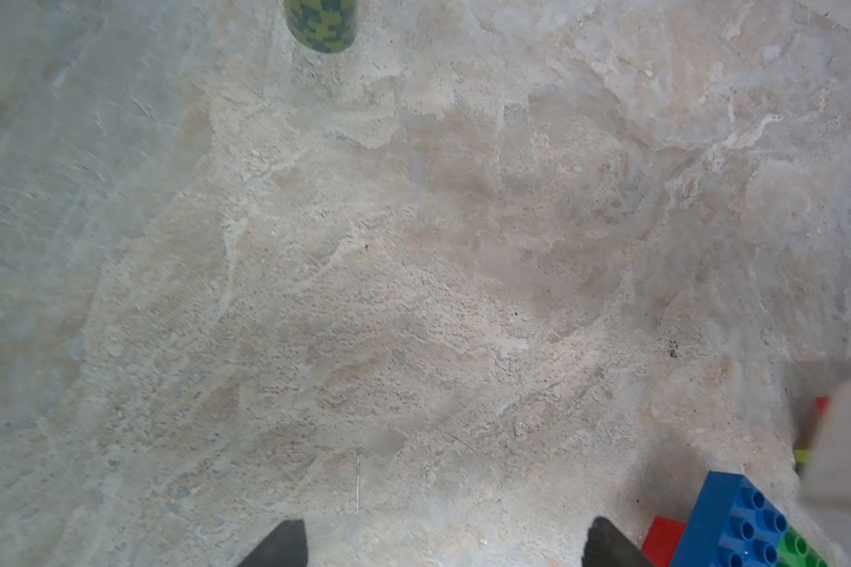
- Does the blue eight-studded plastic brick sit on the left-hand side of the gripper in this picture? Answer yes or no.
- No
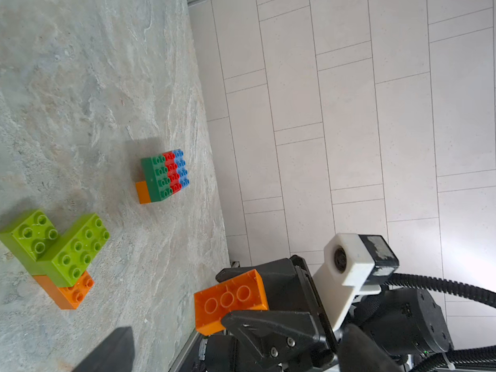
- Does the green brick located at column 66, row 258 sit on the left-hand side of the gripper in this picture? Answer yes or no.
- Yes
